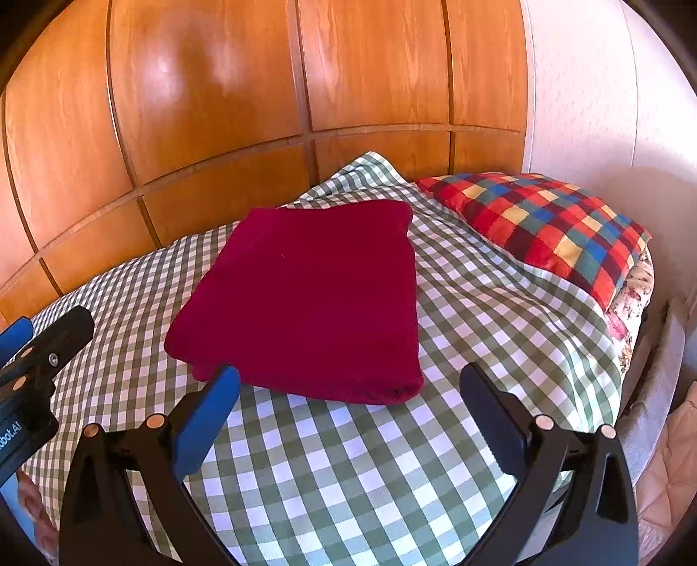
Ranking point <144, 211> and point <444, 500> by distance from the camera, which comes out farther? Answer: point <144, 211>
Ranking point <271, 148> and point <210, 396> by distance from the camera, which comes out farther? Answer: point <271, 148>
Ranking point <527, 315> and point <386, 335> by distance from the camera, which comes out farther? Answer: point <527, 315>
